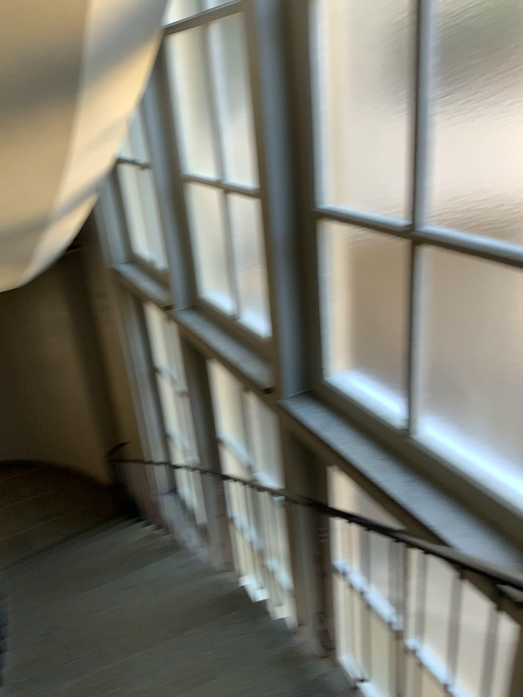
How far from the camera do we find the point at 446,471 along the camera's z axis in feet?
7.38

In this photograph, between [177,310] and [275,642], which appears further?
[177,310]

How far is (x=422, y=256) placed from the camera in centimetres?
200

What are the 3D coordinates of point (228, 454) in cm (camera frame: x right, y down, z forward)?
(-25, 91, 459)

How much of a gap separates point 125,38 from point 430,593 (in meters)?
2.76

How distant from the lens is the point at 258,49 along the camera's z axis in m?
2.43

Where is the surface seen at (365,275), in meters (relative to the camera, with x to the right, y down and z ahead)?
(0.42, -0.26, 2.30)

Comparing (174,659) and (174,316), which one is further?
(174,316)

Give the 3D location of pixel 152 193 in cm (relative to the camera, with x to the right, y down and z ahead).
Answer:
(-75, -103, 403)

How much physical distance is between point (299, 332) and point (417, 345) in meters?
0.80

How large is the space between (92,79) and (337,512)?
2.42 meters

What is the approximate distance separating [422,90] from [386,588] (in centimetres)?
233

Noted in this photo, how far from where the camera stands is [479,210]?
1.90 m

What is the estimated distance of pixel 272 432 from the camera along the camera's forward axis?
3199 mm

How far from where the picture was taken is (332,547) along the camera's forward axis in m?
3.37

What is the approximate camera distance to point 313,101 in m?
2.47

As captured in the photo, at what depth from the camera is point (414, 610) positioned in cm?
269

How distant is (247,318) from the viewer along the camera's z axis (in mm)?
3906

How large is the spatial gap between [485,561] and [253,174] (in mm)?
1955

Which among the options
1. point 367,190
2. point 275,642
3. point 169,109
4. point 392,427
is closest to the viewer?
point 367,190

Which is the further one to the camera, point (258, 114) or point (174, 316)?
point (174, 316)

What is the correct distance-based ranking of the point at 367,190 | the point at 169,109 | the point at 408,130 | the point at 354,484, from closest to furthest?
the point at 408,130 → the point at 367,190 → the point at 354,484 → the point at 169,109

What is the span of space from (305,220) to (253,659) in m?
2.19
